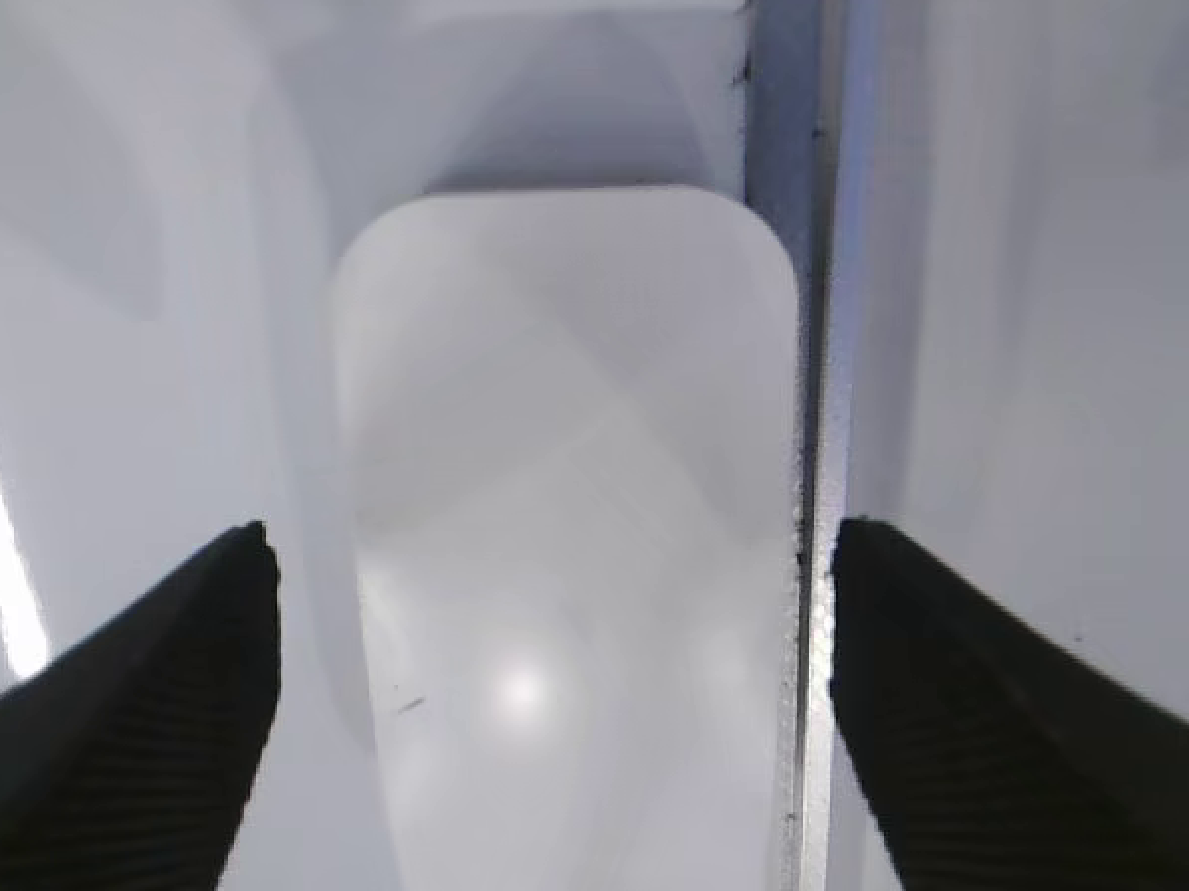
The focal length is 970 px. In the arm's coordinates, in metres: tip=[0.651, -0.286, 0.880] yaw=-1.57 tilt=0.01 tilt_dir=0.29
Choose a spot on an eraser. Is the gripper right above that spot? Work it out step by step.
Eraser: at (559, 335)
Spot straight below the gripper: (549, 478)
Gap right in the picture ≈ 0.001 m
Gap up in the picture ≈ 0.024 m
Picture right, in the arm's axes = (cos(yaw), sin(yaw)) = (cos(-1.57), sin(-1.57)) = (0.001, -1.000)
Picture up, in the arm's axes = (-sin(yaw), cos(yaw)) = (1.000, 0.001)
Move = gap right * picture right + gap up * picture up = 0.001 * (0.001, -1.000) + 0.024 * (1.000, 0.001) = (0.024, -0.001) m
Target = tip + move = (0.651, -0.286) + (0.024, -0.001) = (0.675, -0.287) m
Distance to move = sqrt(0.024^2 + (-0.001)^2) = 0.024 m
Lined up (within 0.02 m)? 0.024 >= 0.02, so no
